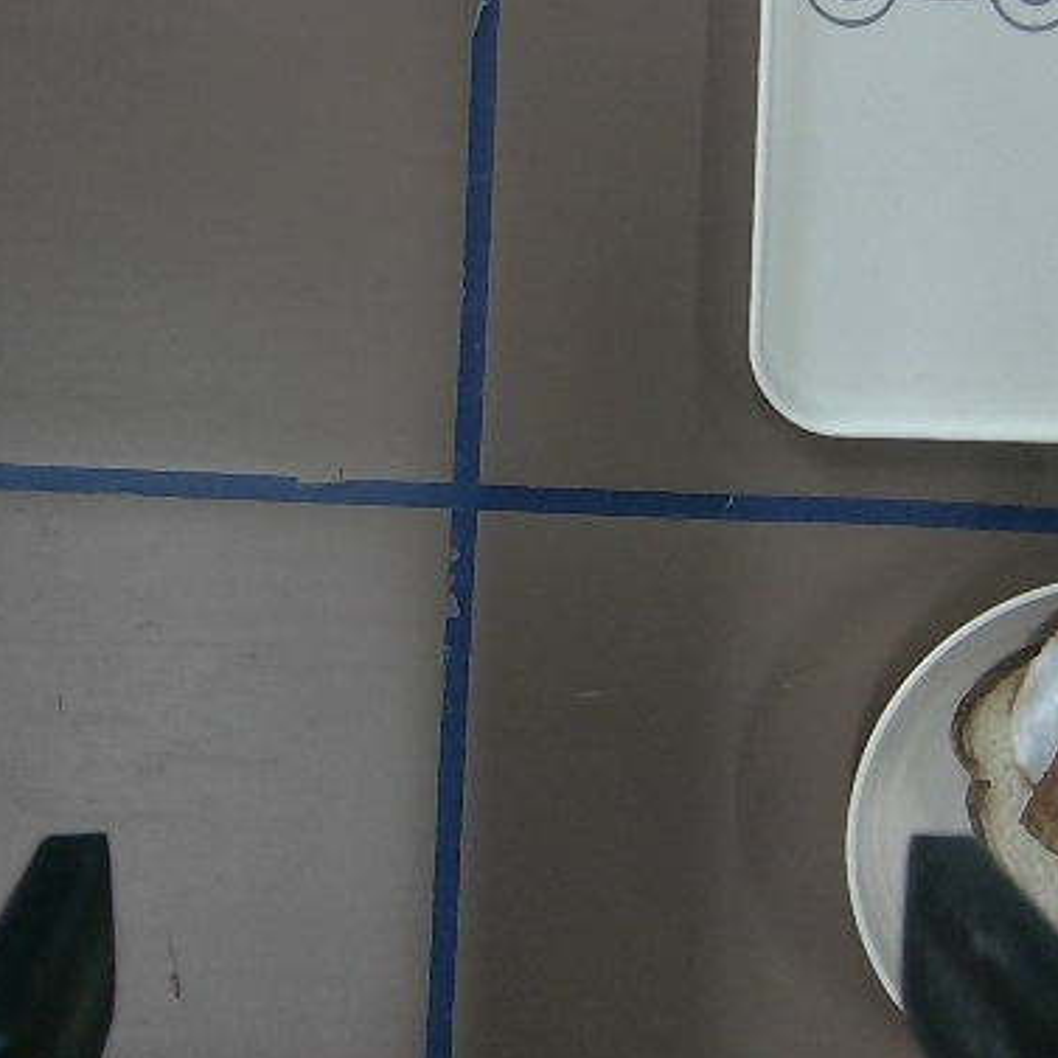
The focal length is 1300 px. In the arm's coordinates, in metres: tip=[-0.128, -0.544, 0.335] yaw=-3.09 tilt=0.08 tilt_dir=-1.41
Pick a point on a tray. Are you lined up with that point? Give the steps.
Tray: at (1022, 220)
Spot straight below the gripper: (439, 529)
Offset right in the image ≈ 0.222 m
Offset up in the image ≈ 0.117 m
Image right, in the arm's axes = (cos(yaw), sin(yaw)) = (cos(-3.09), sin(-3.09)) = (-0.999, -0.052)
Image up, in the arm's axes = (-sin(yaw), cos(yaw)) = (0.052, -0.999)
Move = offset right × image right + offset up × image up = 0.222 × (-0.999, -0.052) + 0.117 × (0.052, -0.999) = (-0.216, -0.128) m
New position = tip + move = (-0.128, -0.544) + (-0.216, -0.128) = (-0.344, -0.672) m
Distance to move = √((-0.216)² + (-0.128)²) = 0.251 m
Lined up (within 0.02 m)? 0.251 ≥ 0.02, so no
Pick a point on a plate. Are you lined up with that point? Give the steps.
Plate: at (910, 781)
Spot straight below the gripper: (439, 529)
Offset right in the image ≈ 0.179 m
Offset up in the image ≈ -0.097 m
Image right, in the arm's axes = (cos(yaw), sin(yaw)) = (cos(-3.09), sin(-3.09)) = (-0.999, -0.052)
Image up, in the arm's axes = (-sin(yaw), cos(yaw)) = (0.052, -0.999)
Move = offset right × image right + offset up × image up = 0.179 × (-0.999, -0.052) + (-0.097) × (0.052, -0.999) = (-0.184, 0.088) m
New position = tip + move = (-0.128, -0.544) + (-0.184, 0.088) = (-0.312, -0.456) m
Distance to move = √((-0.184)² + 0.088²) = 0.204 m
Lined up (within 0.02 m)? 0.204 ≥ 0.02, so no
